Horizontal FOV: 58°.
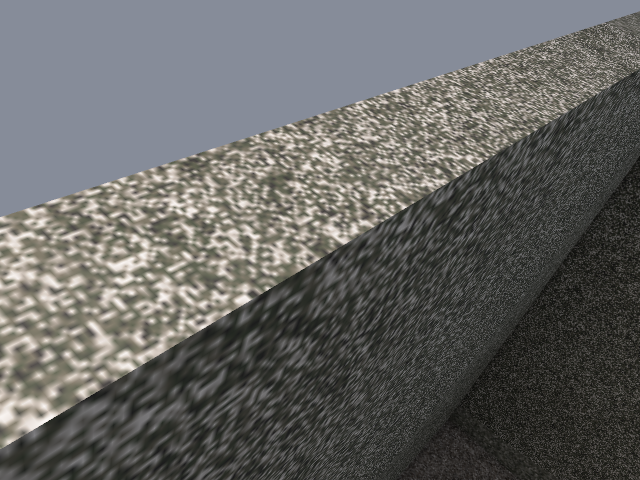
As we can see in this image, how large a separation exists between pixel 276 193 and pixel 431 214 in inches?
5.93

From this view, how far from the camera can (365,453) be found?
1157 millimetres

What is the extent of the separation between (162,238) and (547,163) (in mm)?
583

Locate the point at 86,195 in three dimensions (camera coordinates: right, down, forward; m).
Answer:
(-0.135, -0.026, 0.331)

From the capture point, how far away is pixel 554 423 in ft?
9.67

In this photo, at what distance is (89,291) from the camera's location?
280 millimetres

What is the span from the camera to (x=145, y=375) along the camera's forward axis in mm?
265

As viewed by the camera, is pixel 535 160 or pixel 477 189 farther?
pixel 535 160

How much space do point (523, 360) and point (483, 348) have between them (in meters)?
1.06

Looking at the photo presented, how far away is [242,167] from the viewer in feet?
1.29

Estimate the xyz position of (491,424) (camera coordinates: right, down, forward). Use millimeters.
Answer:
(965, 1038, 3219)

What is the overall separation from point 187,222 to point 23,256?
0.291 ft

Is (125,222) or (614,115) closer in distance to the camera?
(125,222)

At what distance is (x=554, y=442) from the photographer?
2989 mm

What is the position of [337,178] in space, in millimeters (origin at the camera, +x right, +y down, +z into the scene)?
(13, -45, 415)

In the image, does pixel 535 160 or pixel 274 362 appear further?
pixel 535 160

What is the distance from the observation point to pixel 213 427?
0.38 m

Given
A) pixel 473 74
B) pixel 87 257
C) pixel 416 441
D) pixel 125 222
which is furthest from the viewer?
pixel 416 441

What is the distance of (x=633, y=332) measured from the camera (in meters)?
2.51

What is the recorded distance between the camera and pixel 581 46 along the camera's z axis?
87.3 cm

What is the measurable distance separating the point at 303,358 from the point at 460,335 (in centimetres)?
81.7

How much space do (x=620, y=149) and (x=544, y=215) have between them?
53.9 cm

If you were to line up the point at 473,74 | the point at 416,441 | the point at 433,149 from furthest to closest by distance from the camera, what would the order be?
the point at 416,441 → the point at 473,74 → the point at 433,149
